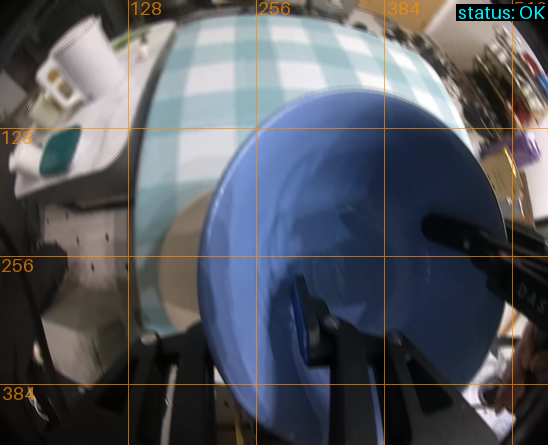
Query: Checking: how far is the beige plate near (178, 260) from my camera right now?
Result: It's about 18.1 centimetres away.
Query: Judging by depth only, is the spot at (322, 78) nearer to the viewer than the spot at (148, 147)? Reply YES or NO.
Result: NO
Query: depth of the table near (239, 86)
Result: I'd say 25.3 centimetres.
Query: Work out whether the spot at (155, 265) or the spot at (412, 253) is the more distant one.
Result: The spot at (155, 265) is the more distant one.
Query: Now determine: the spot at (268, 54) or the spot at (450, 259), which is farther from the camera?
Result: The spot at (268, 54) is farther.
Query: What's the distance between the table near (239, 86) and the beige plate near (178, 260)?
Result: I get 25.1 centimetres.
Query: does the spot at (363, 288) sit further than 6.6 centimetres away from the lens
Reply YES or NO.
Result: YES
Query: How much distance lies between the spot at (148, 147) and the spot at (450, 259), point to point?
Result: 33.9 centimetres or so.
